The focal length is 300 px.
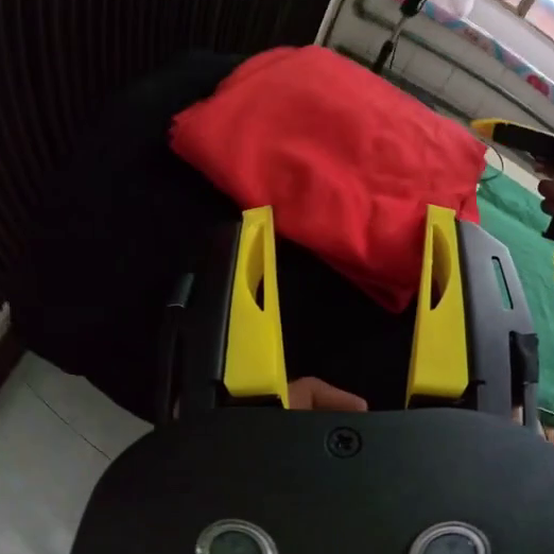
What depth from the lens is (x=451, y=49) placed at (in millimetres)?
942

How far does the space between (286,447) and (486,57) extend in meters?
1.610

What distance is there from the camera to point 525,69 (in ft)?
2.650

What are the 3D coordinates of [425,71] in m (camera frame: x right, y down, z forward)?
(0.693, -0.997, 1.096)

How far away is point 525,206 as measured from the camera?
2.061 ft

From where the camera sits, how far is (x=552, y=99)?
82.7 cm

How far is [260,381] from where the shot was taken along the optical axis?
0.241 ft

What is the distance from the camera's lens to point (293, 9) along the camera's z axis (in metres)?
0.728

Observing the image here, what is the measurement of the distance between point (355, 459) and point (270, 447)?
16 millimetres

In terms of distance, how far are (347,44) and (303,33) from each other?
1.679 feet

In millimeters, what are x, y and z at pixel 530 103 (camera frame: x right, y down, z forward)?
(1203, -806, 912)

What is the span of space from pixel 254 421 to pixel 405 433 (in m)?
0.030

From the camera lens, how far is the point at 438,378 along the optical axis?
0.209 feet

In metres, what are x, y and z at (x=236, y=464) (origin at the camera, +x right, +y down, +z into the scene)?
(-0.010, 0.036, 0.054)

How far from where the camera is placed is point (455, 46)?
920 mm

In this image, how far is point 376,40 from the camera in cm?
110.1

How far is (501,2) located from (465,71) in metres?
2.179

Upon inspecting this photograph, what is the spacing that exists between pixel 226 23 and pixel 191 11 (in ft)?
0.467
